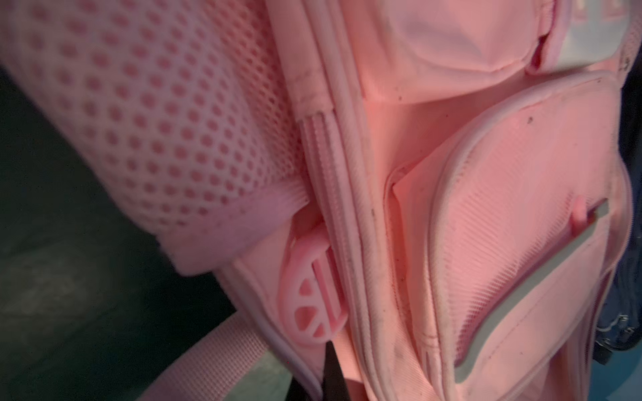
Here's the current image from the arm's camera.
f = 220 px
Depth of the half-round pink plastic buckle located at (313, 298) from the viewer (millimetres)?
About 84 mm
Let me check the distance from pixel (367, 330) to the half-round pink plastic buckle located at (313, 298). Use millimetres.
About 31 mm
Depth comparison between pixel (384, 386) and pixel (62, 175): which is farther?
Pixel (384, 386)
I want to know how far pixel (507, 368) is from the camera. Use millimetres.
About 130 mm
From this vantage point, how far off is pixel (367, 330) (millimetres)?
About 95 mm
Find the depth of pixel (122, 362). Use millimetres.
About 83 mm
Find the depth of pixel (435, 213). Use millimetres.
About 84 mm
